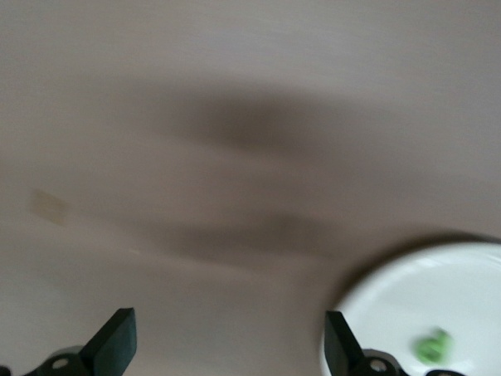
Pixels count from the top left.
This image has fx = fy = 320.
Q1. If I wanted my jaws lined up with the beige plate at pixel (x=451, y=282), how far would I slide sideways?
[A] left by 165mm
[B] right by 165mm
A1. [B] right by 165mm

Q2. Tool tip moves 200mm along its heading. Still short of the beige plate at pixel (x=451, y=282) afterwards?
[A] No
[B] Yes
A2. [A] No

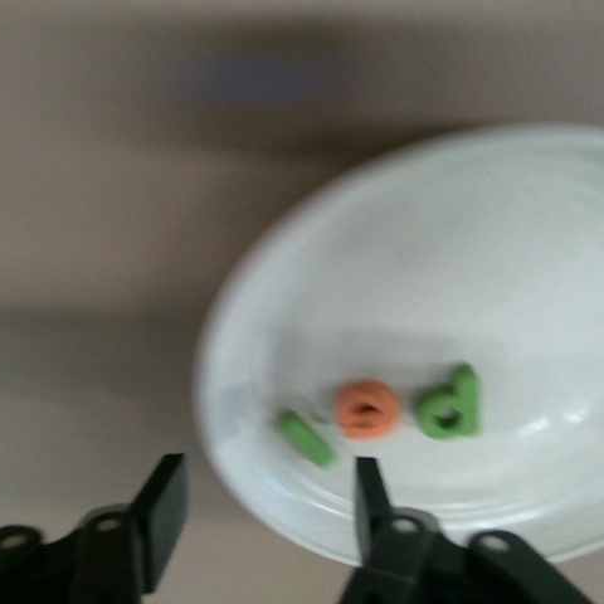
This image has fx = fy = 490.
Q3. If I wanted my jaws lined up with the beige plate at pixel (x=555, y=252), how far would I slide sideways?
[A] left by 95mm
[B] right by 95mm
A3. [B] right by 95mm

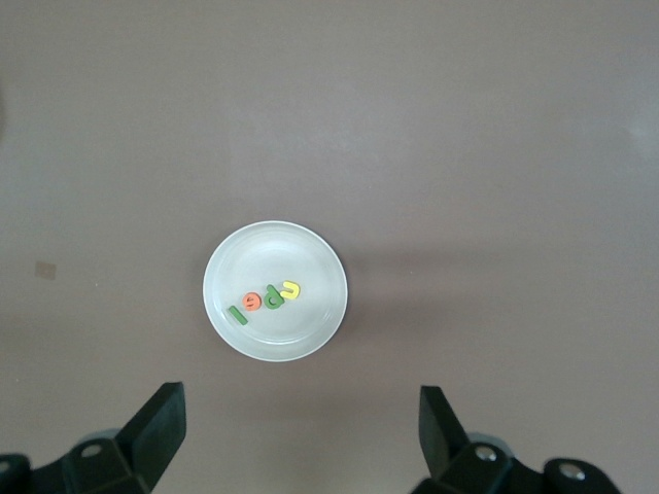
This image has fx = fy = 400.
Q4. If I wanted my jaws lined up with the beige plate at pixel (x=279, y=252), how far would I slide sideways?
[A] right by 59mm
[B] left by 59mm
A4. [B] left by 59mm

